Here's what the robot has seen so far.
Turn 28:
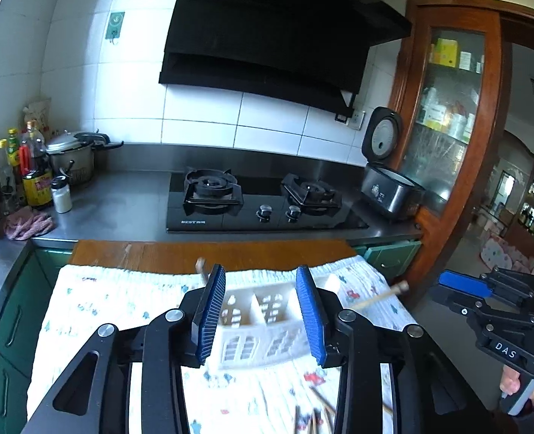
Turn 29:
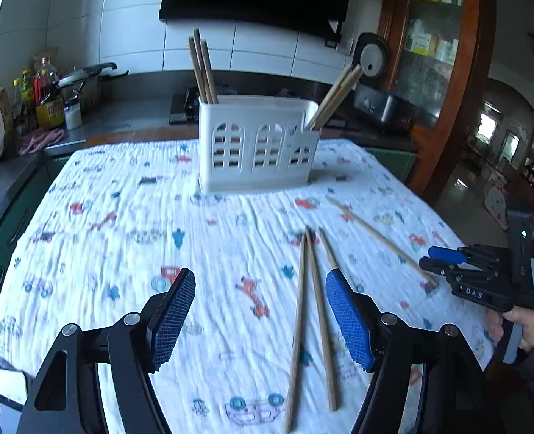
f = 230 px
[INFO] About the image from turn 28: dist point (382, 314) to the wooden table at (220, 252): 422 millimetres
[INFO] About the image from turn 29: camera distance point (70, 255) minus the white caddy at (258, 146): -111 millimetres
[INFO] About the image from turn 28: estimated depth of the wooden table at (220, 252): 565 millimetres
